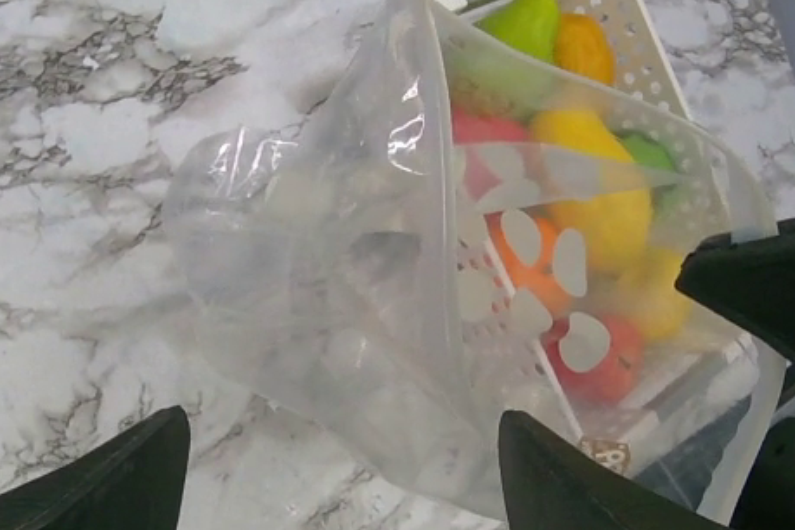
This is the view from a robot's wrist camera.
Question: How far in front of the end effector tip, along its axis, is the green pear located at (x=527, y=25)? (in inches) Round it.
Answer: 14in more.

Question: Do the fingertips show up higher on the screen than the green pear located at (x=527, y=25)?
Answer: No.

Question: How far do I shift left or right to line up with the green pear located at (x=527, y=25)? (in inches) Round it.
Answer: 4in right or so.

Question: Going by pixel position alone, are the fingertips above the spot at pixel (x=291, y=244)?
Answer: No.

